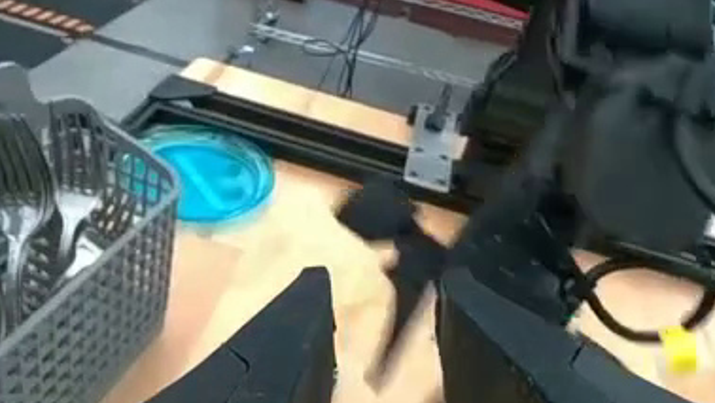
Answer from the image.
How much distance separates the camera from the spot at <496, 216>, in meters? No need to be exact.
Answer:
0.33m.
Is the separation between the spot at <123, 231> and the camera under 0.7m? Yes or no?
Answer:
Yes.
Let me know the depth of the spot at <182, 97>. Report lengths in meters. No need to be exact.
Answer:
0.69m.
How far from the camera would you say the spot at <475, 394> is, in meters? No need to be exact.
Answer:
0.09m.
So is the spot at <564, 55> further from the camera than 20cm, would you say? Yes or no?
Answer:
Yes.
